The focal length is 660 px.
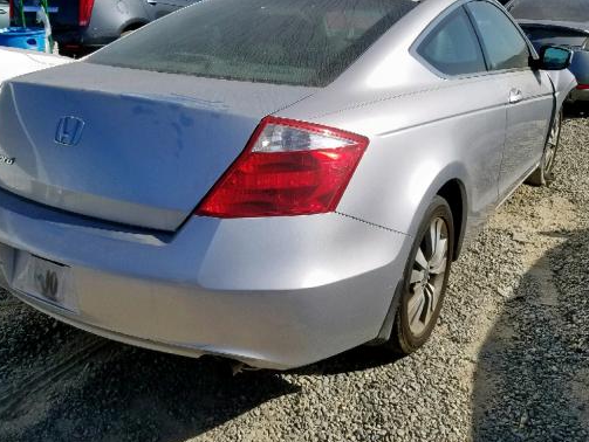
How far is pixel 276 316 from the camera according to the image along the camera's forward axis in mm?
1958

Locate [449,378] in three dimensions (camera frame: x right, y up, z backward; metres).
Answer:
(0.62, -0.63, -2.65)

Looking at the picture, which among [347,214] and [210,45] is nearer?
[347,214]

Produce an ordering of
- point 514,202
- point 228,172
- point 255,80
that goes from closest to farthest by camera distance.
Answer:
point 228,172 < point 255,80 < point 514,202

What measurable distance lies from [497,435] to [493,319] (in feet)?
2.86

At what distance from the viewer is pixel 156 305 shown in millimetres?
1964

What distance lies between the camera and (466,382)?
264cm

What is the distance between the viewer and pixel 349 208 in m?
2.03

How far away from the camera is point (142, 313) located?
6.56 ft

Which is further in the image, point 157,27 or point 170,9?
point 170,9

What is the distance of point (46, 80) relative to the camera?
2378mm

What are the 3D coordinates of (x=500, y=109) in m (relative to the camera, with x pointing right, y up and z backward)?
(1.00, 0.54, -3.17)

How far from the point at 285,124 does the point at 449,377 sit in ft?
4.32

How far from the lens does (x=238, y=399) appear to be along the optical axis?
2510mm

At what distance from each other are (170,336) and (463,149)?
1.45 m

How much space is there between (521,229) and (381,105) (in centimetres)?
234

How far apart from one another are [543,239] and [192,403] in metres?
2.59

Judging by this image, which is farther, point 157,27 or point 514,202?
point 514,202

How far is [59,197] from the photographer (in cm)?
214

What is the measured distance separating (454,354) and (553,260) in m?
1.31

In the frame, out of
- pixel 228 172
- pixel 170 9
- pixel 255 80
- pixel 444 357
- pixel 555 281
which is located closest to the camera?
pixel 228 172

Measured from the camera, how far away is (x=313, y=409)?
2456 mm

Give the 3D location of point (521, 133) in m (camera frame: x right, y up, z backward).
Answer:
(1.25, 0.48, -3.62)
